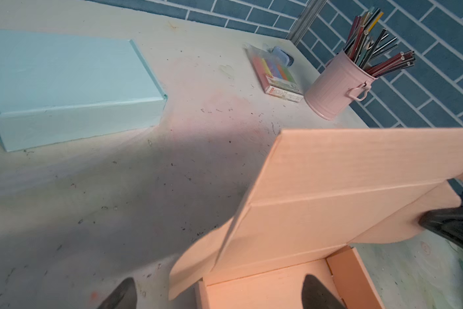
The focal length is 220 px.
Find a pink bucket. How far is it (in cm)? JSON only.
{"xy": [343, 80], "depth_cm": 46.0}
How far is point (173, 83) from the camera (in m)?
0.35
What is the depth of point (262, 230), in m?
0.12
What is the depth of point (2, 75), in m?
0.19
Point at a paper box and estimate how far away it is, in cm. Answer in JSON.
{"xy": [65, 87], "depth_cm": 20.8}
